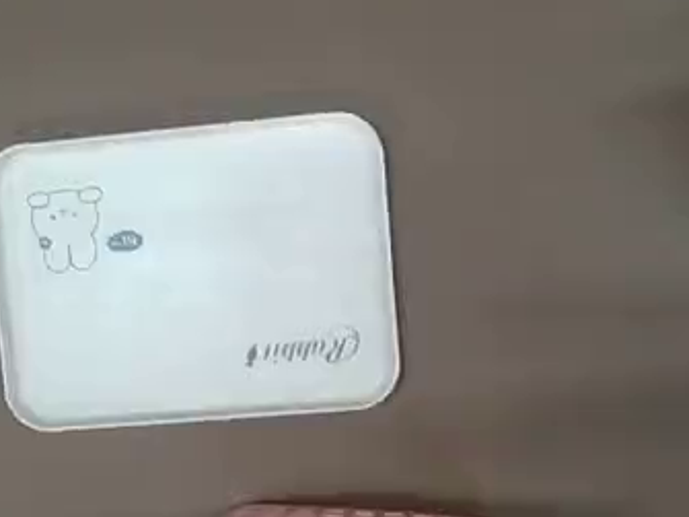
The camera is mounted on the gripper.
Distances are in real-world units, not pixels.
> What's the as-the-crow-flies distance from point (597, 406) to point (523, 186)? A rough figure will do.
Somewhere around 17cm.
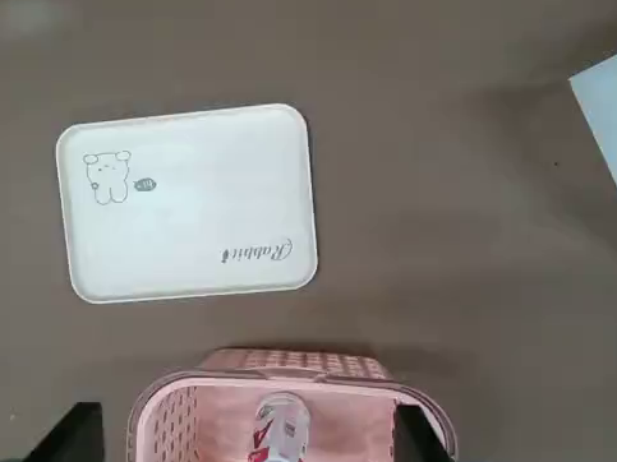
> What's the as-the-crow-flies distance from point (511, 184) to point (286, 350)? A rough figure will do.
Somewhere around 33cm.
